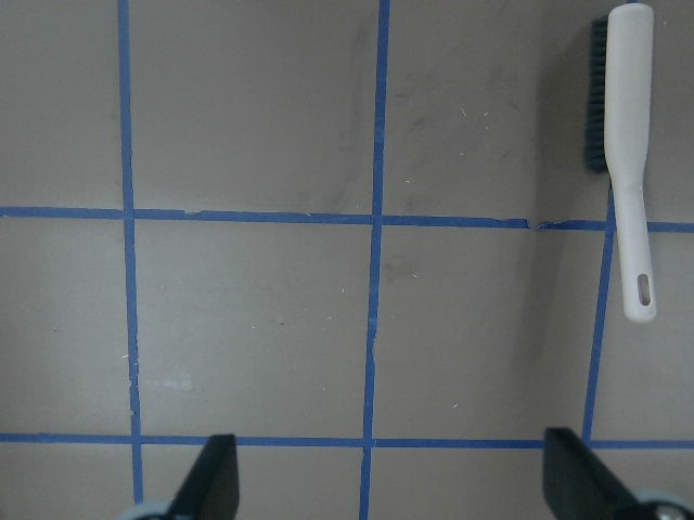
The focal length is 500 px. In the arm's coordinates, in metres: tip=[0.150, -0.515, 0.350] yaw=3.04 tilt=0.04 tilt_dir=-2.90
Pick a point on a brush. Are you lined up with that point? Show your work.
Brush: pixel (618, 124)
Where the gripper would land: (351, 287)
Gap right in the image ≈ 0.235 m
Gap up in the image ≈ 0.146 m
Image right, in the arm's axes = (cos(yaw), sin(yaw)) = (cos(3.04), sin(3.04)) = (-0.995, 0.101)
Image up, in the arm's axes = (-sin(yaw), cos(yaw)) = (-0.101, -0.995)
Move = gap right * image right + gap up * image up = 0.235 * (-0.995, 0.101) + 0.146 * (-0.101, -0.995) = (-0.249, -0.122) m
Target = tip + move = (0.150, -0.515) + (-0.249, -0.122) = (-0.099, -0.637) m
Length of the move = sqrt((-0.249)^2 + (-0.122)^2) = 0.277 m
Lined up (within 0.02 m)? 0.277 >= 0.02, so no
